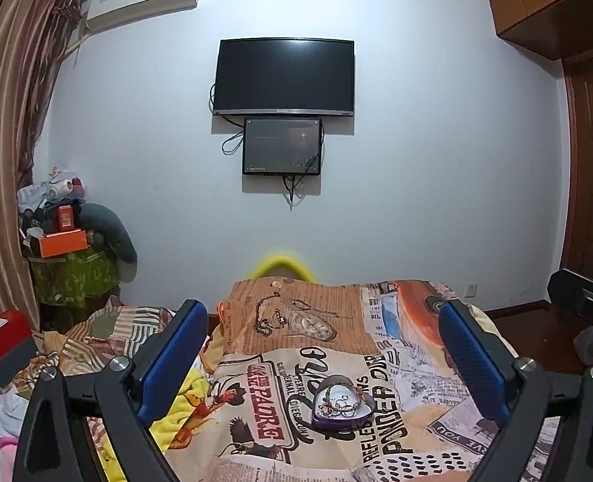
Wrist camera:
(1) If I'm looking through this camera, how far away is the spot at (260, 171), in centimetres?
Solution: ~143.3 centimetres.
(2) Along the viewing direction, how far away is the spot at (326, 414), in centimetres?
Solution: ~39.2 centimetres.
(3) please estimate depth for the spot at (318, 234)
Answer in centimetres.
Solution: ~158.3 centimetres.
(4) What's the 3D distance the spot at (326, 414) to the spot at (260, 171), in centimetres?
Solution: ~123.1 centimetres.
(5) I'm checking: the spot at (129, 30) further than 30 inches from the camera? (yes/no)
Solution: Yes.
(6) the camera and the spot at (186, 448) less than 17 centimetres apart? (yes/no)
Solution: No.
